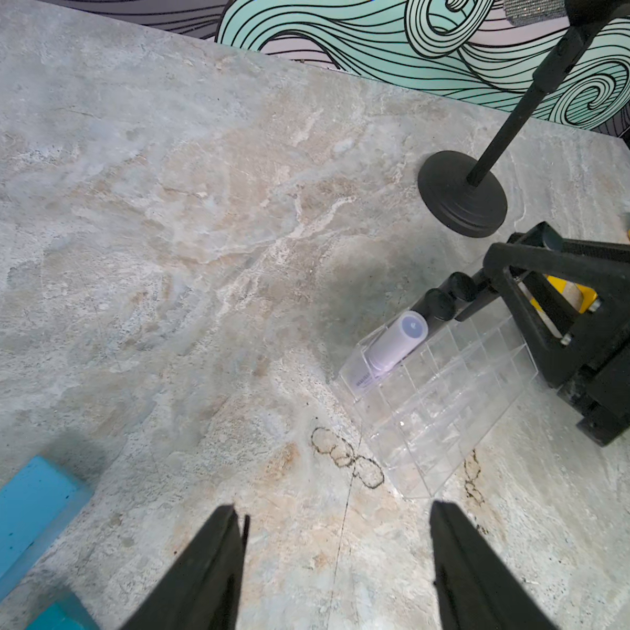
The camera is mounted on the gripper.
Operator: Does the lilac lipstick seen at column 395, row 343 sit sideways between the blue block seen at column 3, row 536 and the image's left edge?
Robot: no
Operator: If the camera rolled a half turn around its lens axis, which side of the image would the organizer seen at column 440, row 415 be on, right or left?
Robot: left
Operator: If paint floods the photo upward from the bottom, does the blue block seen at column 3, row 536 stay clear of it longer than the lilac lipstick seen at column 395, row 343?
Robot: no
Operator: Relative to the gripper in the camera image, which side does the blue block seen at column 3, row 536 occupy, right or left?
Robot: left
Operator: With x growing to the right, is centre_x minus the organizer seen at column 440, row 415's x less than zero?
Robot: yes
